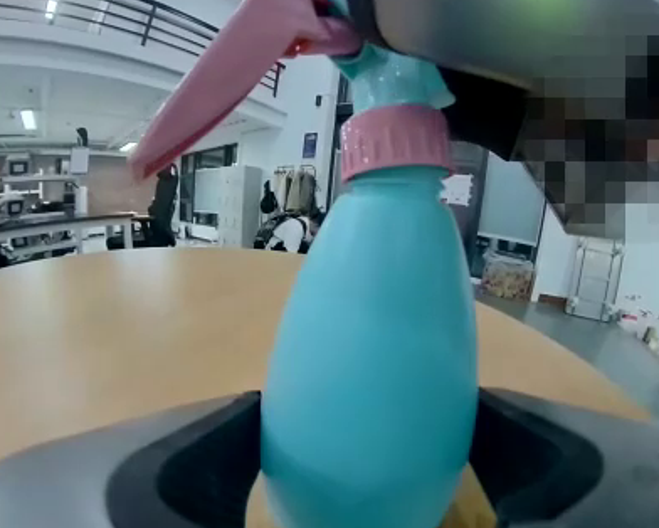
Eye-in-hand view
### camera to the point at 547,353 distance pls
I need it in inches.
8.7 inches, roughly.

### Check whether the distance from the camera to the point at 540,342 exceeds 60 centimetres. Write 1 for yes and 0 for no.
0

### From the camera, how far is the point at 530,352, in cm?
Maybe 22.7 centimetres.

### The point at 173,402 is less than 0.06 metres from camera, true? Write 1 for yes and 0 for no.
0

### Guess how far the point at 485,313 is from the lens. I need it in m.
0.339 metres.

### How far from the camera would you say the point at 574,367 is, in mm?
The depth is 188 millimetres.

